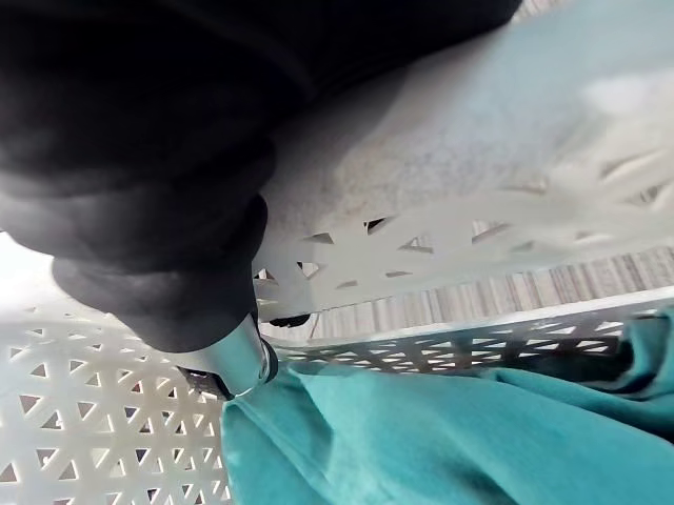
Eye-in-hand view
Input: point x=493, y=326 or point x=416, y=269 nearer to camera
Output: point x=416, y=269
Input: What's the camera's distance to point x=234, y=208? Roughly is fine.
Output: 56 mm
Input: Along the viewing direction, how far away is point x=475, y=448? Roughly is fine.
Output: 112 mm
